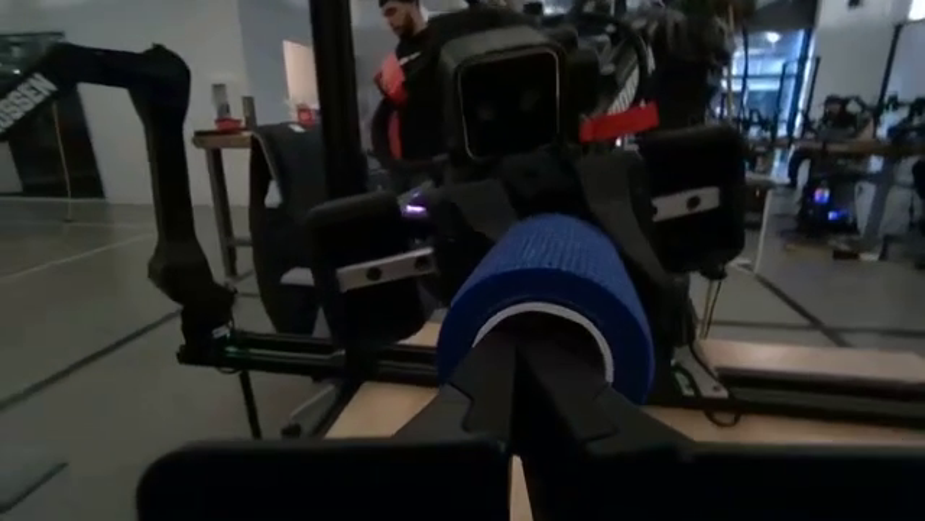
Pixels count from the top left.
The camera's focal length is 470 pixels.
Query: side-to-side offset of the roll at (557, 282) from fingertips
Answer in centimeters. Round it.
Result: right by 1cm
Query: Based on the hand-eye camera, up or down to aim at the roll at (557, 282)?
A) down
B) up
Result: B)
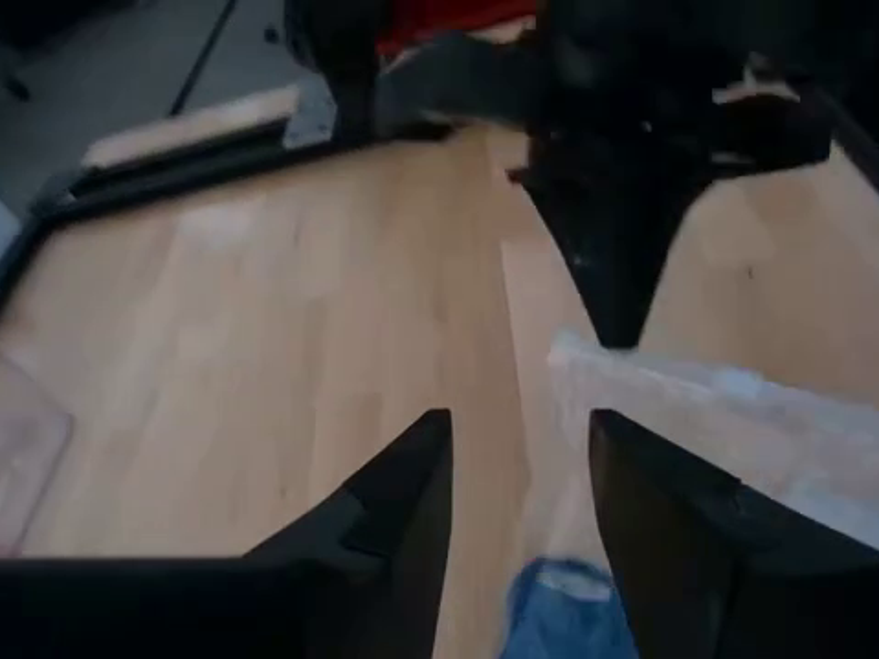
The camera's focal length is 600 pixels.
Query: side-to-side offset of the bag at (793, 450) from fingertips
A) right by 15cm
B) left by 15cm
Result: A)
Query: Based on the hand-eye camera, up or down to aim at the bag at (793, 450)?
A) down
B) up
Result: A)
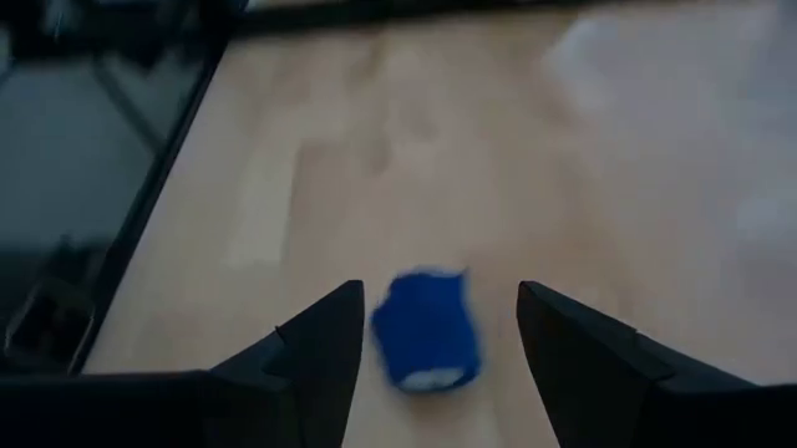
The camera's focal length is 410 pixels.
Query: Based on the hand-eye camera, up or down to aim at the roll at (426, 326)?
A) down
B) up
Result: A)
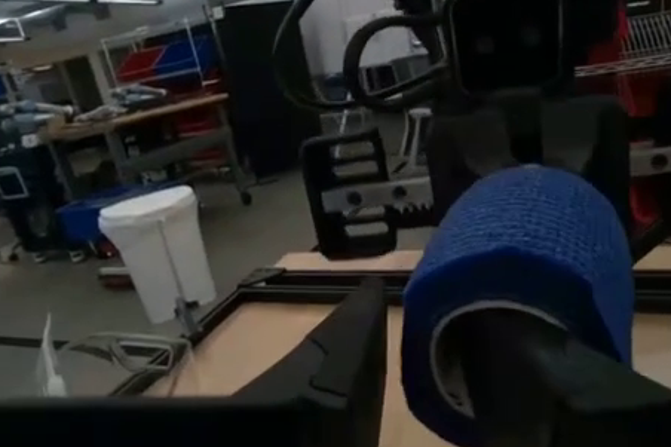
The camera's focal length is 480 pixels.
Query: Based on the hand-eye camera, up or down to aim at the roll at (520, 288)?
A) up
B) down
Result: A)
